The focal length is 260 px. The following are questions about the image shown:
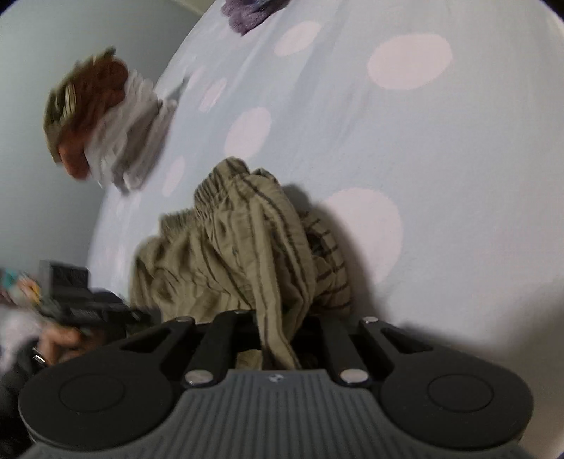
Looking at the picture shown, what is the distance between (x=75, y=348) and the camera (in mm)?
246

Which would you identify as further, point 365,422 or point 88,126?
point 88,126

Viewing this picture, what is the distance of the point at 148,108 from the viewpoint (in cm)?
46.5

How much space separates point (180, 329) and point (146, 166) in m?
0.517

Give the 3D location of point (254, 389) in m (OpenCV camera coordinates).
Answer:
(-0.006, 0.033, 0.049)

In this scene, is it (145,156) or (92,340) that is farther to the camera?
(145,156)

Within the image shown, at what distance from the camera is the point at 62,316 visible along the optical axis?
0.219 metres

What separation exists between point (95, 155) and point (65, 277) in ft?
0.892

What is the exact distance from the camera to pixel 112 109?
0.407 meters

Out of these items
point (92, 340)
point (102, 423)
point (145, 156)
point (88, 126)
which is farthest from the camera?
point (145, 156)

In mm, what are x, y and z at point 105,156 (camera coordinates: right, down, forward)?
(-354, -156, 426)

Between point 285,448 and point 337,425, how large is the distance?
11 mm

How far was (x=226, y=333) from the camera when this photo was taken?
0.077m

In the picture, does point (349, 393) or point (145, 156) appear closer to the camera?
point (349, 393)

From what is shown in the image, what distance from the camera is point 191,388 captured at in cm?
4.8

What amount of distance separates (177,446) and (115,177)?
569 millimetres

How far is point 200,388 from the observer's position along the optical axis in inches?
1.91

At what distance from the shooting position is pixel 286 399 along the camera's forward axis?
0.045 metres

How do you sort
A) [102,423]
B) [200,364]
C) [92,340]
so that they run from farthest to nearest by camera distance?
1. [92,340]
2. [200,364]
3. [102,423]

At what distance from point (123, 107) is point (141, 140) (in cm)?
8.5

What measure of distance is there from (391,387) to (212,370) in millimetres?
42

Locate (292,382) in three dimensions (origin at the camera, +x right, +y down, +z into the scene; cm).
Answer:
(0.3, 3.3, 5.1)

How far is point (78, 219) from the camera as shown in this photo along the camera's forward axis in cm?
118.1
